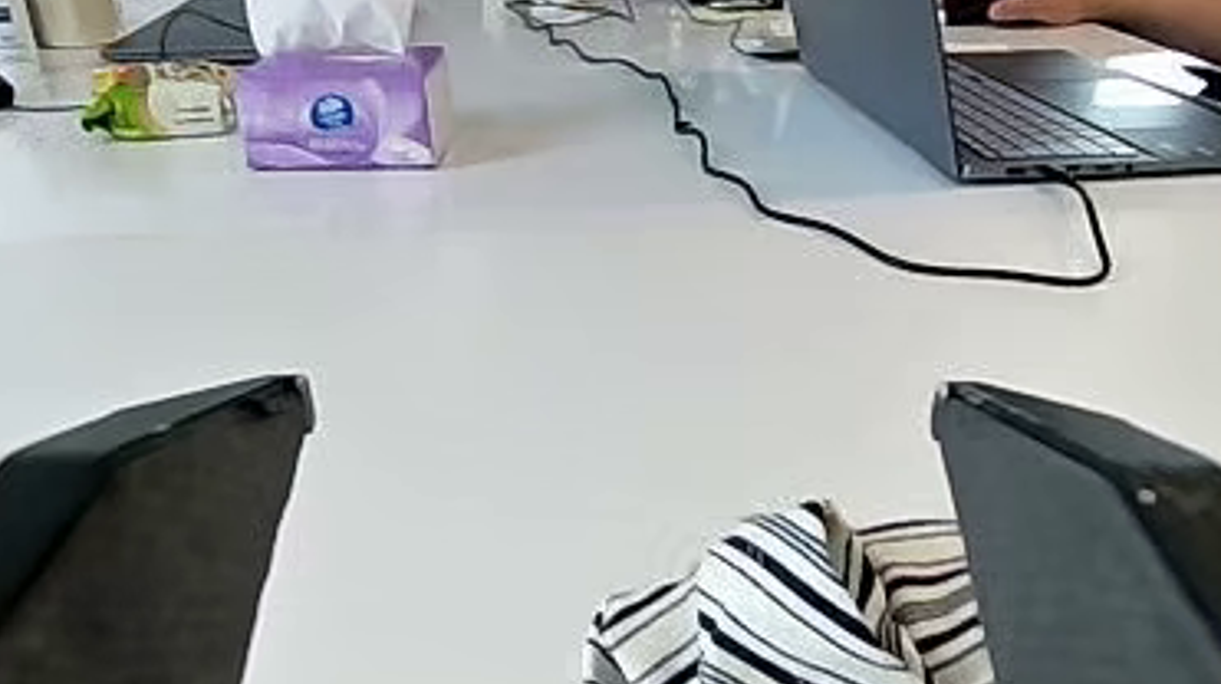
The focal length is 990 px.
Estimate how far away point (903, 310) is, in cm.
45.4
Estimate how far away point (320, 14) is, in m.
0.632
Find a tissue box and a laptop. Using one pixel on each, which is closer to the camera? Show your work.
Tissue box: pixel (320, 110), depth ≈ 61.6 cm
Laptop: pixel (992, 113), depth ≈ 70.7 cm
Comparison: 61.6 < 70.7
Closer to the camera: tissue box
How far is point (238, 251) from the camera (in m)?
0.520
